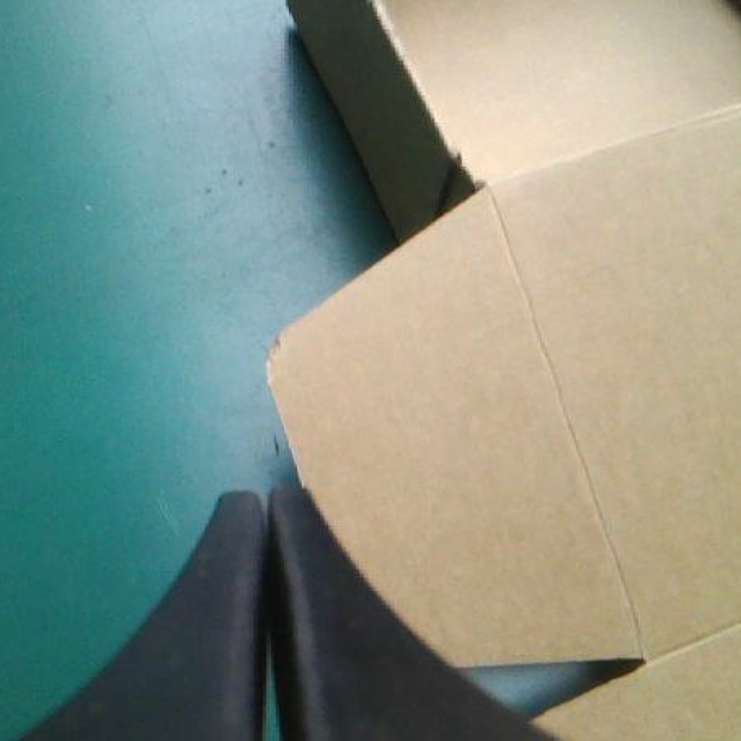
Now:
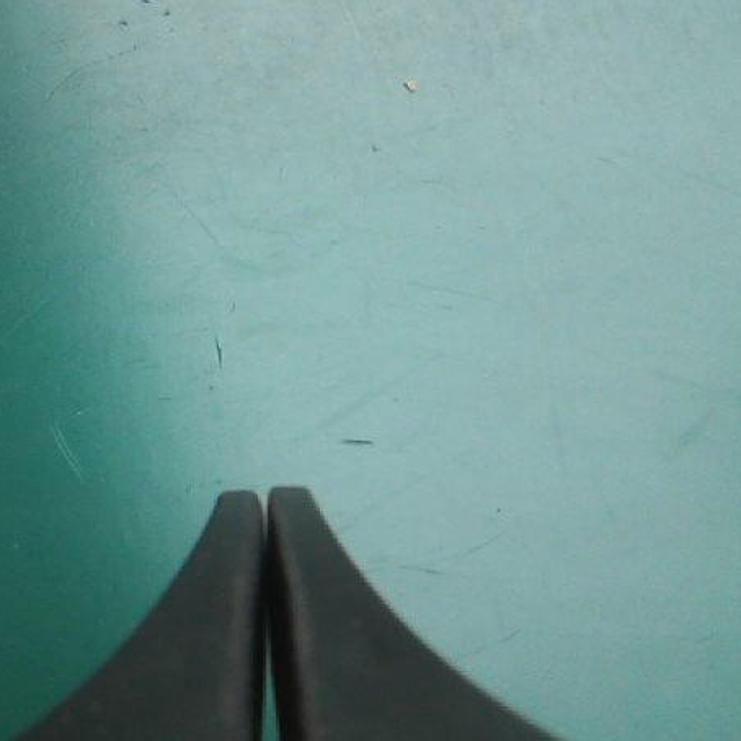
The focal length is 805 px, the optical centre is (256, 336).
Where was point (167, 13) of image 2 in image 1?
[240, 183]
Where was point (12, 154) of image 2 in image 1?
[128, 292]
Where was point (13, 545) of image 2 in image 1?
[133, 583]
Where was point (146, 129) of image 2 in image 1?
[224, 274]
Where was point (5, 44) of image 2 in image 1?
[122, 207]
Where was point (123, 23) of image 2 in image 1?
[208, 191]
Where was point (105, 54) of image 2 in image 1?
[194, 215]
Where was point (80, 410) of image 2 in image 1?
[178, 487]
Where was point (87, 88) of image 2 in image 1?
[181, 242]
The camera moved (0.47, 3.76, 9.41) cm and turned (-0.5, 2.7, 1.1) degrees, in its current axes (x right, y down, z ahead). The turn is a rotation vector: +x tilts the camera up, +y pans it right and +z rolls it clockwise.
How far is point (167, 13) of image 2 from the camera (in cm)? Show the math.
Match in image 1: (240, 183)
Lens distortion: small
Without the rotation = (240, 183) rotated by (0.5, -2.7, -1.1) degrees = (199, 176)
Parallax in y = 176 - 13 = 163 px
Pixels from centre = 176 - 336 = -160 px
Depth = (focal length · move down - pixels from centre · move ahead) / parallax = (805 · 3.76 - (-160) · 9.41) / 163 = (3026.8 - (-1505.6)) / 163 = 4532.4 / 163 = 27.8 cm
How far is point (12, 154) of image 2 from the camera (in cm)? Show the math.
Match in image 1: (128, 292)
Lens distortion: small
Without the rotation = (128, 292) rotated by (0.5, -2.7, -1.1) degrees = (88, 287)
Parallax in y = 287 - 154 = 133 px
Pixels from centre = 287 - 336 = -49 px
Depth = (focal length · move down - pixels from centre · move ahead) / parallax = (805 · 3.76 - (-49) · 9.41) / 133 = (3026.8 - (-461.09)) / 133 = 3487.89 / 133 = 26.2 cm
